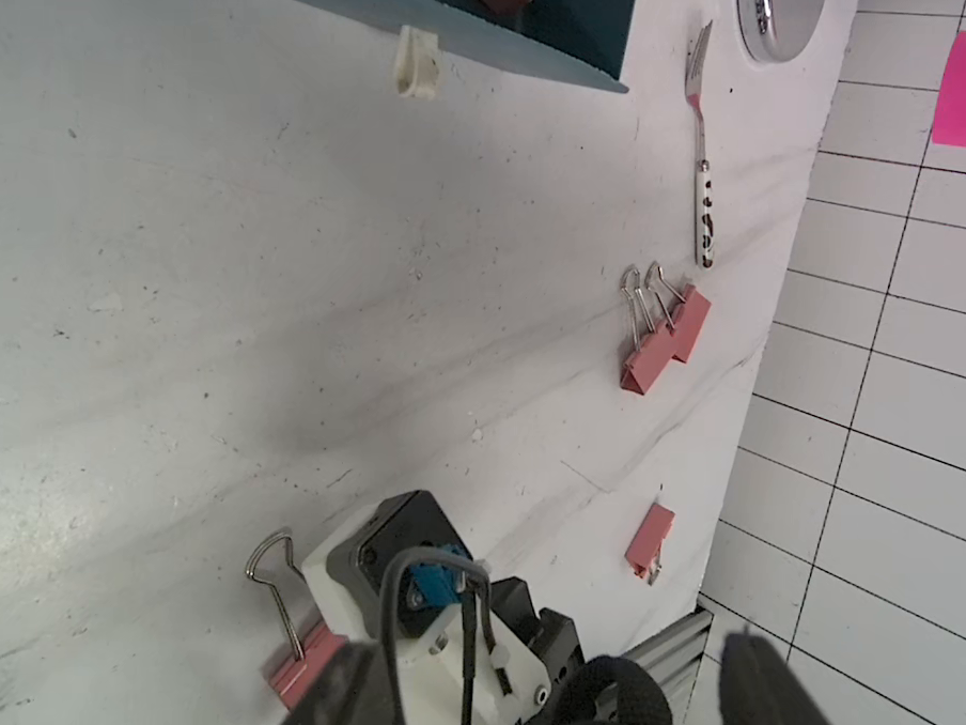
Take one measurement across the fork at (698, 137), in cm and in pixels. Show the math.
Actual size ≈ 17.0 cm
Opposite edges: (697, 34), (701, 268)
Size in the image = sqrt((701 - 697)^2 + (268 - 34)^2) = 234 px
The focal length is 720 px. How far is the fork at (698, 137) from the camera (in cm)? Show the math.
Depth = focal length * actual size / size in the image = 720 * 17.0 / 234 = 52.3 cm
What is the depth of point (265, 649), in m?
0.302
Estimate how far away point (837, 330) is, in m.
0.807
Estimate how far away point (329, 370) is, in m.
0.296
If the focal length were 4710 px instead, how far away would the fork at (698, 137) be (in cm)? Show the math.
Depth = focal length * actual size / size in the image = 4710 * 17.0 / 234 = 342.2 cm
